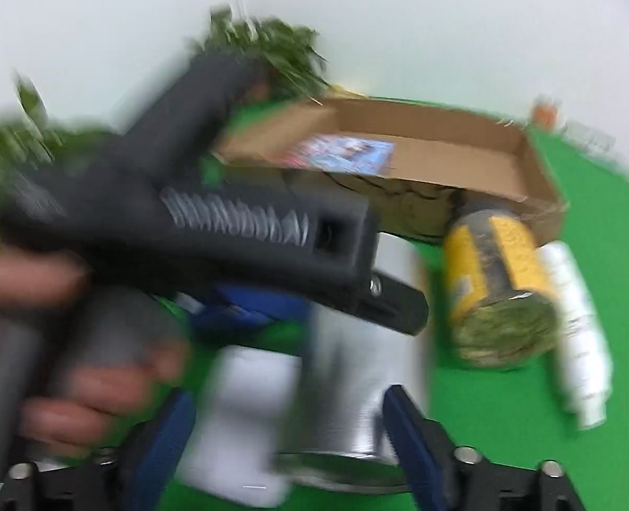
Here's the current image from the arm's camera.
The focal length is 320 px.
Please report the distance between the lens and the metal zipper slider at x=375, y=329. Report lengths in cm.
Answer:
I can't find the metal zipper slider in this picture.
